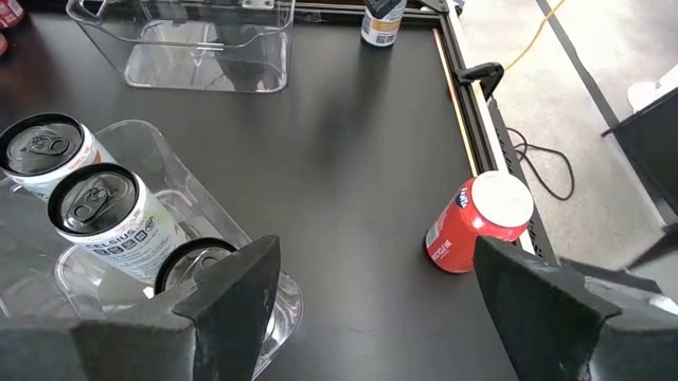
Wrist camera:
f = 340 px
For an arm entering from the left edge of the camera's view, which of the red Coca-Cola can at <491, 206> or the dark-topped can at <107, 213> is first in line?
the dark-topped can
Suppose a robot drags the dark-topped can at <107, 213> a little to the right. Relative to the image, is that away from the centre or toward the centre?
toward the centre
Would the red Coca-Cola can at <491, 206> appear on the left or right if this photo were shown unmirrored?
right
